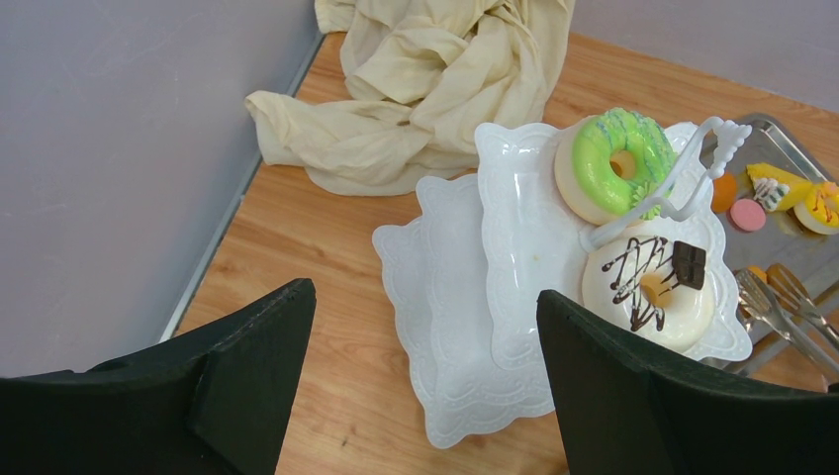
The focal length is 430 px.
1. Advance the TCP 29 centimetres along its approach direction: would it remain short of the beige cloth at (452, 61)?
Yes.
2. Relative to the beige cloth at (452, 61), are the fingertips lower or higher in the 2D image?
Lower.
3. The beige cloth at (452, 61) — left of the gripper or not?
No.
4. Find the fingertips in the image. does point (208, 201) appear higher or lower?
Higher.
